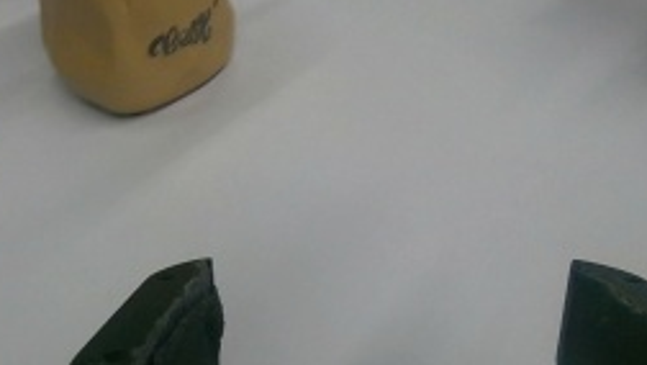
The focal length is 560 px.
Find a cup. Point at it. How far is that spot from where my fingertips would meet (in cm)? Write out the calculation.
Where the fingertips would meet: at (389, 299), depth ≈ 11.4 cm
Cup: at (132, 32), depth ≈ 21.9 cm
Forward = object depth - fingertip depth = 21.9 - 11.4 = 10.5 cm
Right of the fingertips ≈ -9.2 cm
Down from the fingertips ≈ -9.8 cm
Total distance = √(forward² + right² + down²) = √(10.5² + (-9.2)² + (-9.8)²) = 17.1 cm
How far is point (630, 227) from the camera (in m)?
0.245
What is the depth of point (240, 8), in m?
0.307
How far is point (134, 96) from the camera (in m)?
0.239
